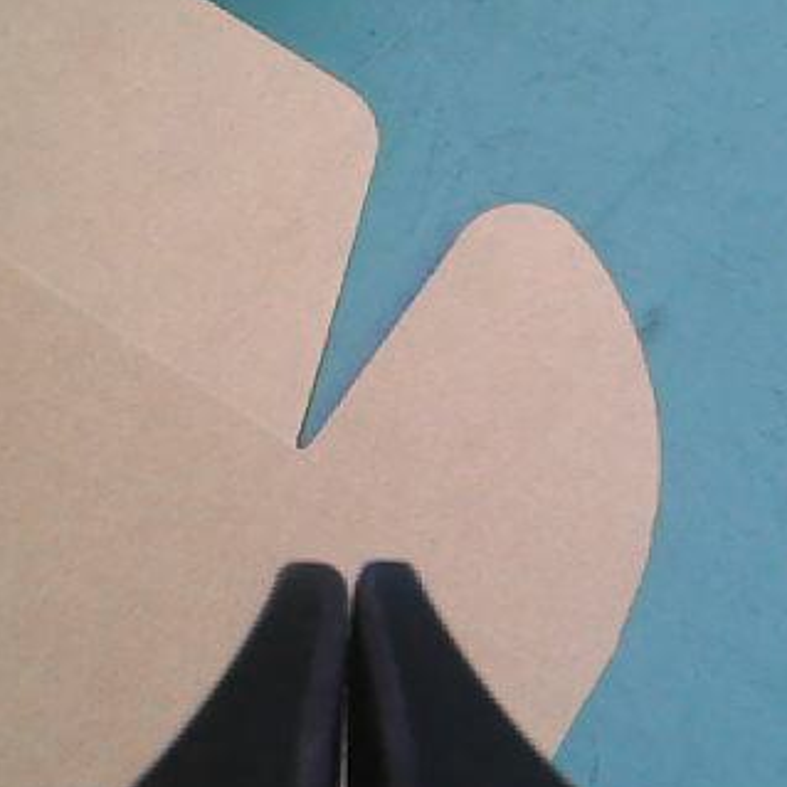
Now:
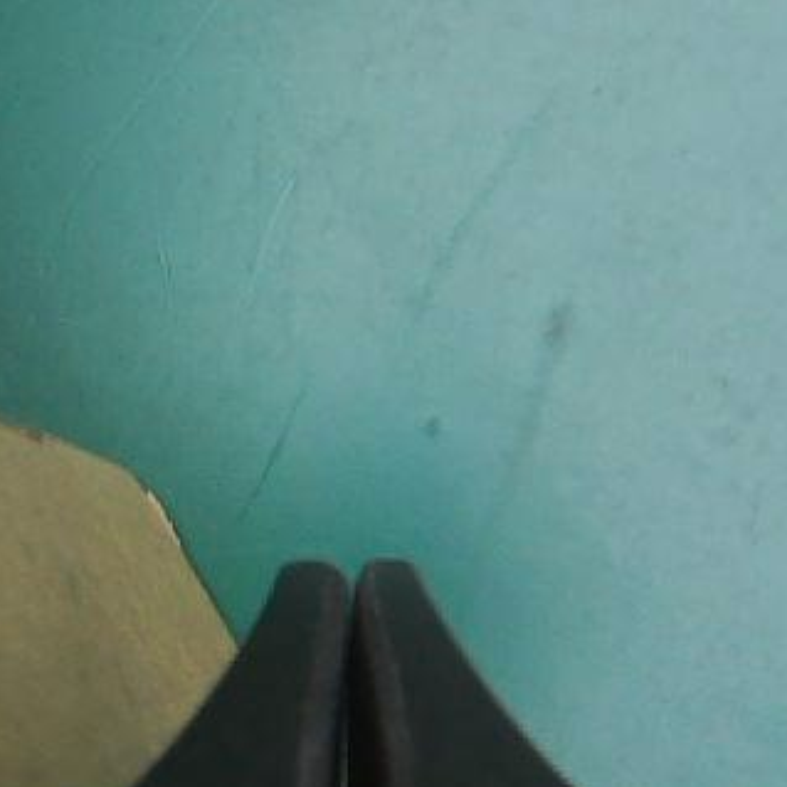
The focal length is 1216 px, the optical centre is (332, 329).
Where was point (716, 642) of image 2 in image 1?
[738, 600]
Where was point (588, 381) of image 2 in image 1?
[670, 371]
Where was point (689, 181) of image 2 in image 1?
[778, 228]
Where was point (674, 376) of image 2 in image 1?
[740, 380]
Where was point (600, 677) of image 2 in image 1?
[640, 610]
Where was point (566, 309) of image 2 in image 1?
[662, 311]
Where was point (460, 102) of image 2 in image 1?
[604, 129]
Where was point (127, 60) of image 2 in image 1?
[339, 42]
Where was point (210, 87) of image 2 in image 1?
[403, 77]
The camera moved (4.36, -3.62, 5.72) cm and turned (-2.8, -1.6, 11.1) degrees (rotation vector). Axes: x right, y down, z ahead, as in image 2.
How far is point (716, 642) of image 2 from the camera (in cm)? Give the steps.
Match in image 1: (738, 600)
Lens distortion: small
Without the rotation = (738, 600) rotated by (2.8, 1.6, -11.1) degrees = (812, 455)
Disparity in y = 455 − 642 = -187 px
Pixels from centre = 455 − 329 = 126 px
Depth = (focal length × move down − pixels from centre × move ahead) ÷ disparity = (1216 × (-3.62) − 126 × 5.72) ÷ (-187) = (-4401.92 − 720.72) ÷ (-187) = -5122.64 ÷ (-187) = 27.4 cm
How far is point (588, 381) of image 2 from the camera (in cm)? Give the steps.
Match in image 1: (670, 371)
Lens distortion: small
Without the rotation = (670, 371) rotated by (2.8, 1.6, -11.1) degrees = (703, 242)
Disparity in y = 242 − 381 = -139 px
Pixels from centre = 242 − 329 = -87 px
Depth = (focal length × move down − pixels from centre × move ahead) ÷ disparity = (1216 × (-3.62) − (-87) × 5.72) ÷ (-139) = (-4401.92 − (-497.64)) ÷ (-139) = -3904.28 ÷ (-139) = 28.1 cm
